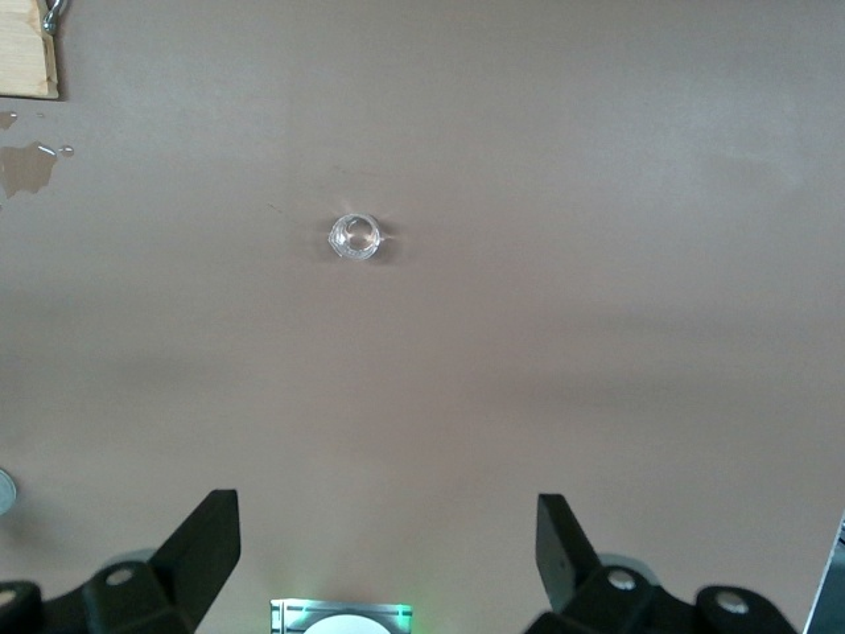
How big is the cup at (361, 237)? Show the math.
Real size ≈ 6.0 cm
Edges: (330, 232), (382, 241)
Apparent size = √((382 − 330)² + (241 − 232)²) = 53 px
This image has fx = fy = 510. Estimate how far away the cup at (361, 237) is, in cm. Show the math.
Distance = focal length × real size ÷ apparent size = 510 × 6.0 ÷ 53 = 57.7 cm
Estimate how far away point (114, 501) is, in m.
0.662
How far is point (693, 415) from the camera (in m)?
0.652
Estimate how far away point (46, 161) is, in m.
0.554
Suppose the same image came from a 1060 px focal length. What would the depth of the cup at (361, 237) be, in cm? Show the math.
Distance = focal length × real size ÷ apparent size = 1060 × 6.0 ÷ 53 = 120.0 cm
